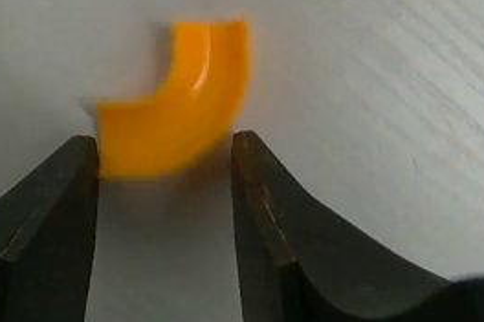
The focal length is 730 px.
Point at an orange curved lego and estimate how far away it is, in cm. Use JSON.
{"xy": [154, 134], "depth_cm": 14.8}
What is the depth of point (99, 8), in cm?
15.5
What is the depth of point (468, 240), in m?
0.15
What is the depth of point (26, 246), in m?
0.09
